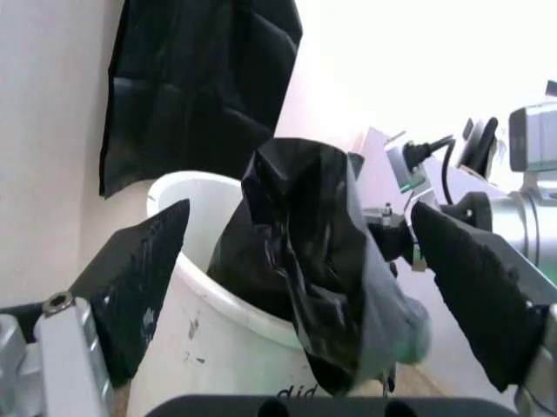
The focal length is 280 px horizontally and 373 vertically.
How far back from the lens is the surface at column 204, row 201? No need to be exact. Answer in a sentence.
The estimated depth of the surface at column 204, row 201 from the camera is 382 millimeters.
Could you estimate how far the surface at column 42, row 340 is from the camera? No need to be exact. Answer in a sentence.
In this image, the depth of the surface at column 42, row 340 is roughly 62 millimeters.
I want to know how far the surface at column 171, row 31 is from the camera. No need to be exact. Answer in a sentence.
From the lens, the surface at column 171, row 31 is about 354 millimeters away.
